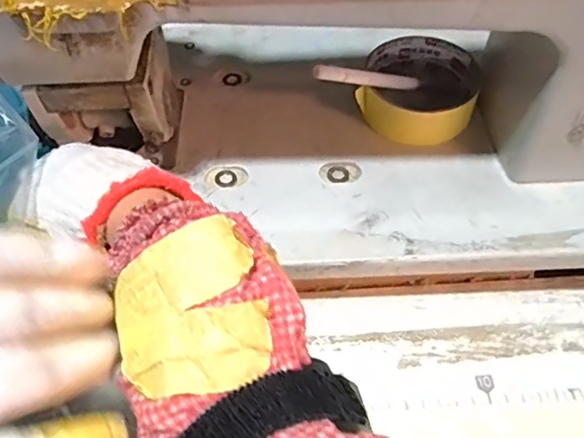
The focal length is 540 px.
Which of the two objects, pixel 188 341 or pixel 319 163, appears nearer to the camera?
pixel 188 341

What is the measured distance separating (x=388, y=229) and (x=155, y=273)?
0.564ft

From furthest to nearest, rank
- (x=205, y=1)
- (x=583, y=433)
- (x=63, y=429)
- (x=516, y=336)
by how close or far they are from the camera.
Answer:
(x=516, y=336) → (x=583, y=433) → (x=205, y=1) → (x=63, y=429)

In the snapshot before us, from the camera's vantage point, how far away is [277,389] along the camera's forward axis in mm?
192

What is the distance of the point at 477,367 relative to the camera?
33.8 cm

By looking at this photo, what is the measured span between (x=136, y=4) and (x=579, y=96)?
0.237 metres

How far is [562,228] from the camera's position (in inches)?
13.02

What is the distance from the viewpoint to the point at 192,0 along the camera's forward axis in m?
0.248

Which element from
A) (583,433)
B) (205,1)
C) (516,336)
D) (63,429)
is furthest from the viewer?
(516,336)

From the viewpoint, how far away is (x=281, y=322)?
0.650ft

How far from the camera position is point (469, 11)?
0.255m

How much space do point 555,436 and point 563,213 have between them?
5.22 inches

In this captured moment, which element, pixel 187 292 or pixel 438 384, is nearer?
pixel 187 292

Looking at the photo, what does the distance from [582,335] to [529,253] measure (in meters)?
0.077

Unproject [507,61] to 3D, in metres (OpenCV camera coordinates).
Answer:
(0.154, -0.113, 0.388)

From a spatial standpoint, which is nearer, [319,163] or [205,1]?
[205,1]

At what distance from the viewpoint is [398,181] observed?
35.7 cm

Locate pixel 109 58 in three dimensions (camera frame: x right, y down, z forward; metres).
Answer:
(-0.093, -0.082, 0.276)

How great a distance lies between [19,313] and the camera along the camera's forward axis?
17.1 centimetres

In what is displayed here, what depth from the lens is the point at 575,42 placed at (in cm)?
27.0

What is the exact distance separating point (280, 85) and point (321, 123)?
5.1cm

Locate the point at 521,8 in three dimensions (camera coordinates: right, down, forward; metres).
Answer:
(0.108, -0.099, 0.255)

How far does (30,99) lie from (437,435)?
303 millimetres
